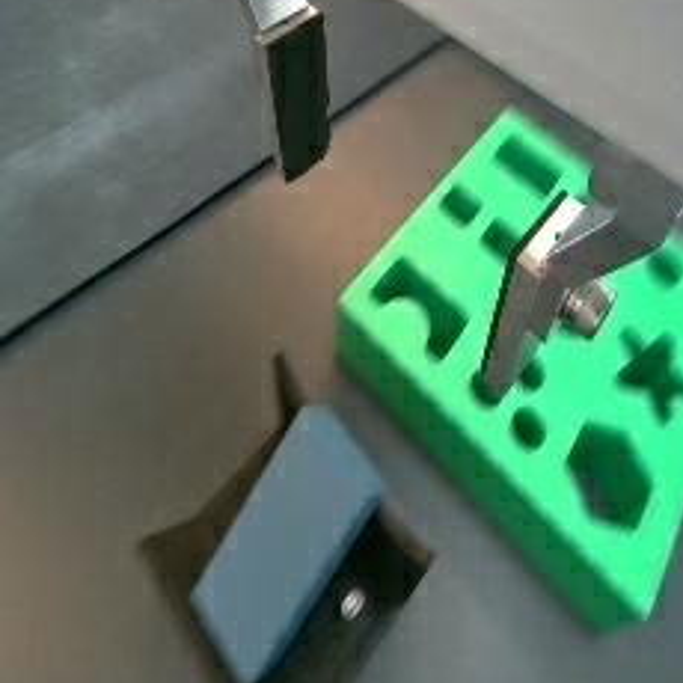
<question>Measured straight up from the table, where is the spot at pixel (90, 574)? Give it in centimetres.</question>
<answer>0.0</answer>
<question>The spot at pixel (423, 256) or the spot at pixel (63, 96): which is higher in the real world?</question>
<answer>spot at pixel (63, 96)</answer>
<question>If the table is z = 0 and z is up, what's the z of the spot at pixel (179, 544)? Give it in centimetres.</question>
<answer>2.1</answer>
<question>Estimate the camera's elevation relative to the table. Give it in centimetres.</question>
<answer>30.4</answer>
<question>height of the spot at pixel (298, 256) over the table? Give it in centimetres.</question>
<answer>0.0</answer>
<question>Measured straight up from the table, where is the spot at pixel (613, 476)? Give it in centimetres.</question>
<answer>2.3</answer>
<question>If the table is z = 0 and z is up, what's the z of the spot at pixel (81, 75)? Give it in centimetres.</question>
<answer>7.5</answer>
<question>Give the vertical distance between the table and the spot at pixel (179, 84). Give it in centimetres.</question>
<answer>5.6</answer>
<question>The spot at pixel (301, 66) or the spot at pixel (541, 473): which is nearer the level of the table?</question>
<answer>spot at pixel (541, 473)</answer>
